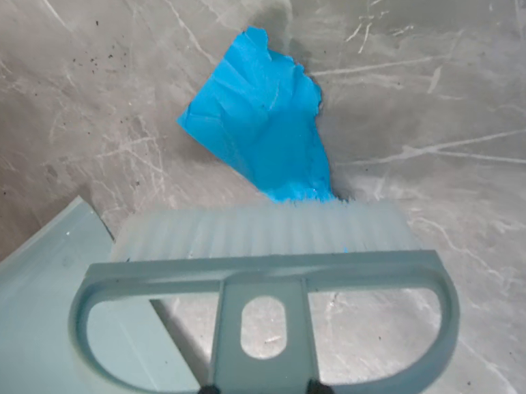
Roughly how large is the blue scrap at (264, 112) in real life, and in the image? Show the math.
Real span ≈ 6.5 cm
Edges: (212, 72), (328, 162)
Span in pixels = sqrt((328 - 212)^2 + (162 - 72)^2) = 147 px
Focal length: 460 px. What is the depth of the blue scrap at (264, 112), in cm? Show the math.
Depth = focal length * real span / span in pixels = 460 * 6.5 / 147 = 20.3 cm
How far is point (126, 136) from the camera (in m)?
0.223
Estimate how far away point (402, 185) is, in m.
0.198
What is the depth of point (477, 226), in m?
0.192
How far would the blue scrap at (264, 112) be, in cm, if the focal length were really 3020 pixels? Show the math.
Depth = focal length * real span / span in pixels = 3020 * 6.5 / 147 = 133.5 cm
